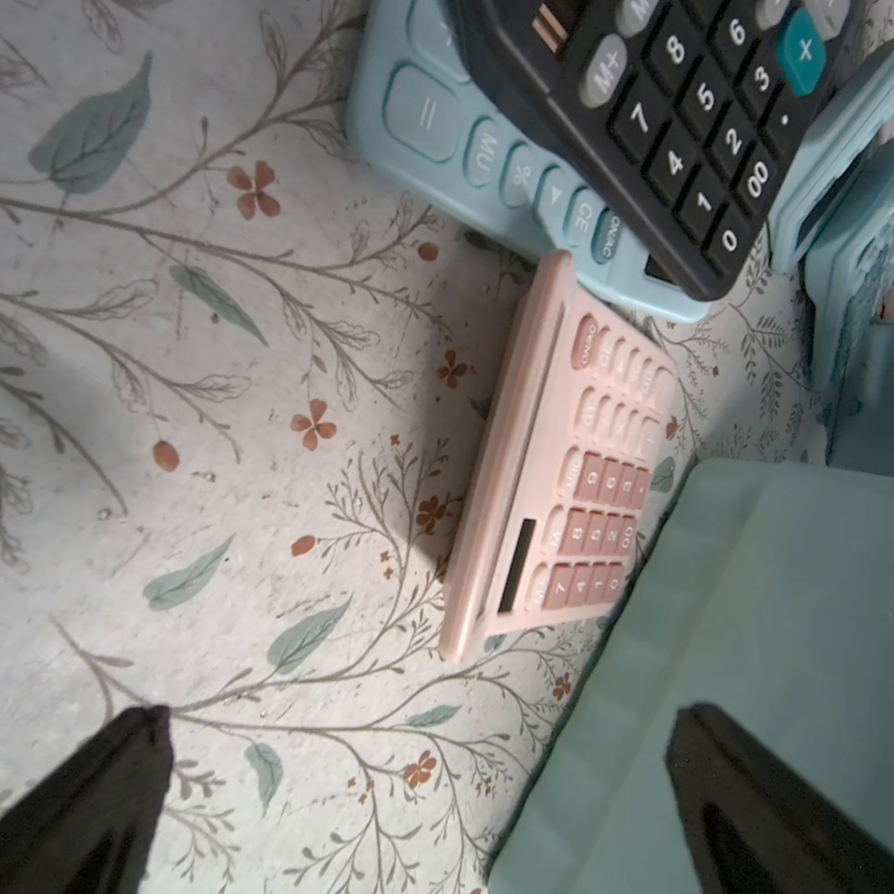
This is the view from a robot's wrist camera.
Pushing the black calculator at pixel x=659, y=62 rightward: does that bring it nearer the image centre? no
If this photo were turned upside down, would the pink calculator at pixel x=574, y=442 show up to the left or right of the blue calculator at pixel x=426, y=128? left
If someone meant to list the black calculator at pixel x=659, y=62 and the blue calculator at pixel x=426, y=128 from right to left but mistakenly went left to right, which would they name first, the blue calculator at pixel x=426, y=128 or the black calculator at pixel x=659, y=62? the blue calculator
